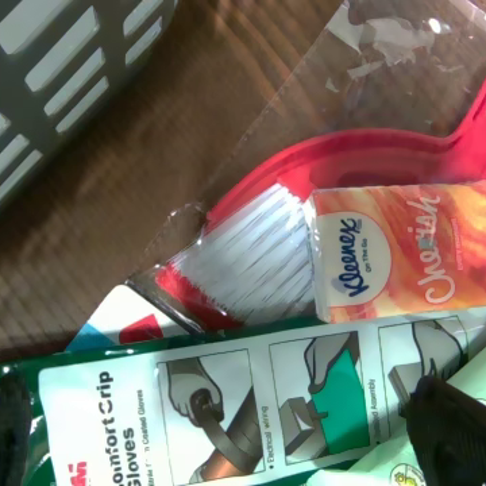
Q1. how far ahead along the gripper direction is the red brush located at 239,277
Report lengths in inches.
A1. 4.3 in from the fingertips.

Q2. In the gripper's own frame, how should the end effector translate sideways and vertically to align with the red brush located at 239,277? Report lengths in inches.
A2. Move 0.4 in to the right and 1.3 in down.

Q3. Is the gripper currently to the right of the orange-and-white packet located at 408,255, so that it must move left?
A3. No

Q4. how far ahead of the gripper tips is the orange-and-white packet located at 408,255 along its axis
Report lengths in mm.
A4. Something like 84 mm.

